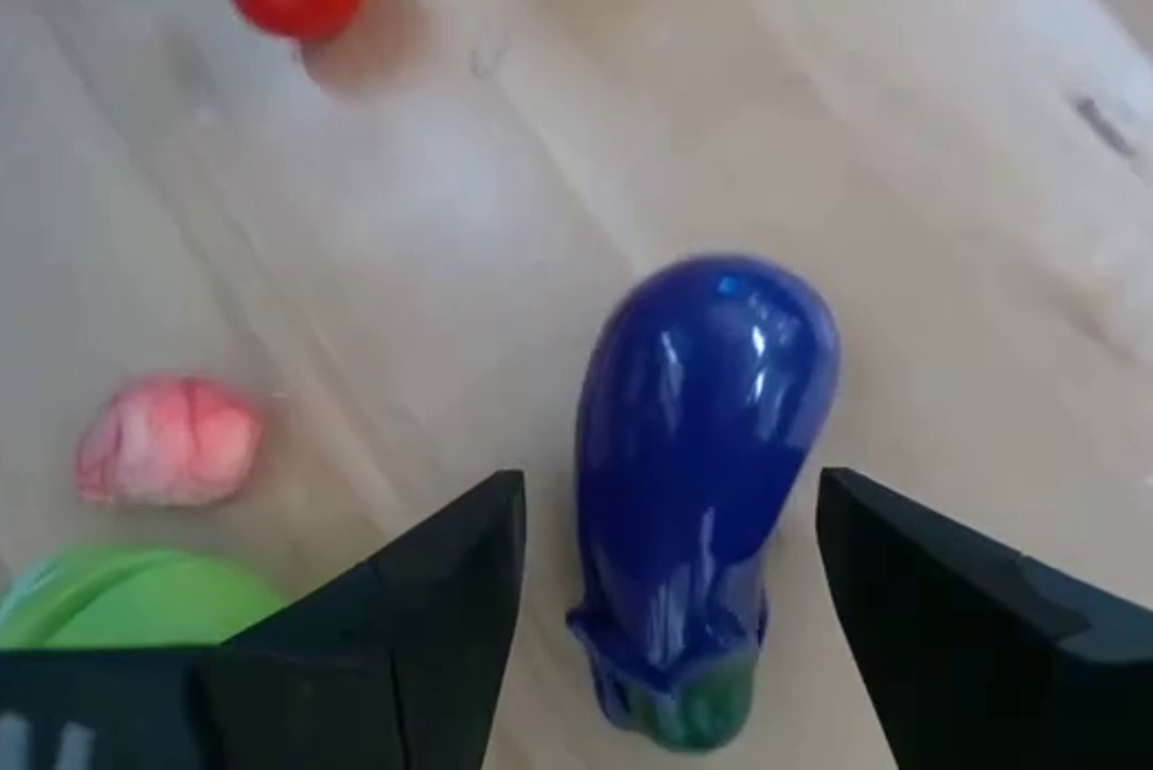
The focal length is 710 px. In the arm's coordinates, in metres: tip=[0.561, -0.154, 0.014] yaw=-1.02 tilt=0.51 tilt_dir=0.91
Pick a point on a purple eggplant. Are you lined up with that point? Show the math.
Purple eggplant: at (700, 463)
Where the gripper would land: (680, 499)
Error right in the picture ≈ 0.004 m
Error up in the picture ≈ 0.006 m
Picture right, in the arm's axes = (cos(yaw), sin(yaw)) = (cos(-1.02), sin(-1.02)) = (0.523, -0.852)
Picture up, in the arm's axes = (-sin(yaw), cos(yaw)) = (0.852, 0.523)
Move = error right * picture right + error up * picture up = 0.004 * (0.523, -0.852) + 0.006 * (0.852, 0.523) = (0.007, 0.000) m
New position = tip + move = (0.561, -0.154) + (0.007, 0.000) = (0.568, -0.154) m
Length of the move = sqrt(0.007^2 + 0.000^2) = 0.007 m
Lined up (within 0.02 m)? 0.007 < 0.02, so yes
